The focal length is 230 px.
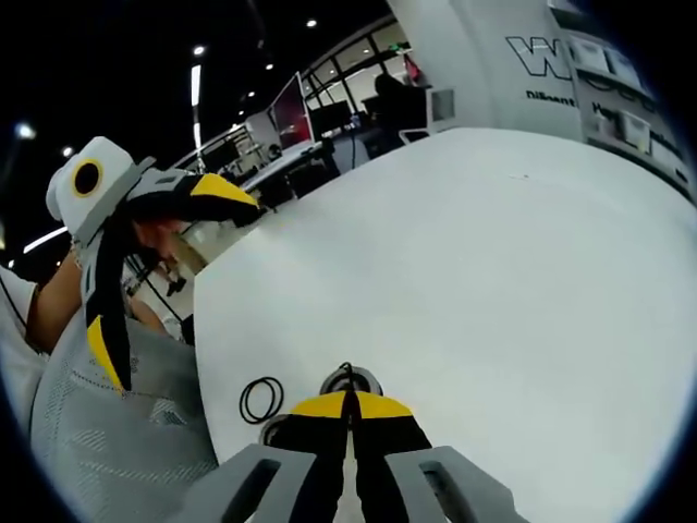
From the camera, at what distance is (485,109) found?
1199mm

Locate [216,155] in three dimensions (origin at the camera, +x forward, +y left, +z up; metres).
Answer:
(2.510, 1.906, 1.724)

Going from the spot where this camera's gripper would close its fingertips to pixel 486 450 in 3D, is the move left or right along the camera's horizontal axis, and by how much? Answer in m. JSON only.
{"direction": "right", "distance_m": 0.076}

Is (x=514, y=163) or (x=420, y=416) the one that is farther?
(x=514, y=163)

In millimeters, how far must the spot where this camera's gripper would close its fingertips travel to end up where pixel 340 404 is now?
37

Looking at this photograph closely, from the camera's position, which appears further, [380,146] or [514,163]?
[380,146]

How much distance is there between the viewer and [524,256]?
184 mm

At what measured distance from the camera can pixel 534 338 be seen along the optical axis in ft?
0.416

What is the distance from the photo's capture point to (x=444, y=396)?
5.08 inches

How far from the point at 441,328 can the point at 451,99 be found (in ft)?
6.596

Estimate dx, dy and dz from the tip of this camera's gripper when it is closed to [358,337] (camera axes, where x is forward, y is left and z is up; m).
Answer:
(0.066, -0.003, 0.011)

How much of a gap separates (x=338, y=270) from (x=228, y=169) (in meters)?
3.491

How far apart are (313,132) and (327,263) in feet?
1.458

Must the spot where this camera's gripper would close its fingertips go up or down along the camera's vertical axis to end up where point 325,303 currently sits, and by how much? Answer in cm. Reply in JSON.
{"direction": "up", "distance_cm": 3.4}

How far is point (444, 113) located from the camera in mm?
1364

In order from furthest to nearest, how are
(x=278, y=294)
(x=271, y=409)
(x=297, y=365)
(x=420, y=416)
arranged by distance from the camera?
1. (x=278, y=294)
2. (x=297, y=365)
3. (x=271, y=409)
4. (x=420, y=416)

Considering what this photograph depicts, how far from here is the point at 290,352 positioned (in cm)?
20.4

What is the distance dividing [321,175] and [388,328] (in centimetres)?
225.8

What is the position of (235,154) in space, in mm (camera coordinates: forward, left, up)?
(2646, 1646, 1757)

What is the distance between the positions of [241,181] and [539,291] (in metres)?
0.897

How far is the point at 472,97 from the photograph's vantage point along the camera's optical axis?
121.1 cm

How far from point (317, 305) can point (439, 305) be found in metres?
0.124

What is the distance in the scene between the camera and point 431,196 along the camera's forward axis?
0.338 meters

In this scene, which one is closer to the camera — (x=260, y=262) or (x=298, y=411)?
(x=298, y=411)

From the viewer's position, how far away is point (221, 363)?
0.728 feet

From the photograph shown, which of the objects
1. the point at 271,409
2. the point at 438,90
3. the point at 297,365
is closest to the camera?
the point at 271,409

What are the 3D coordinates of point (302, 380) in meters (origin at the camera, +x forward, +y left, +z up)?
(0.176, 0.041, -0.087)
